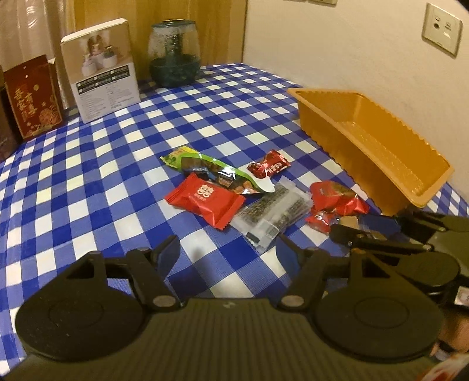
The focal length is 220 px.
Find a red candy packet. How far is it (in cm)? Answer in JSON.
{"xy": [204, 199], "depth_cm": 21.2}
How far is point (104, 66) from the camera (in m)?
0.319
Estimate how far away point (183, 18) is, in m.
0.455
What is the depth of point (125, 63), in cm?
34.1
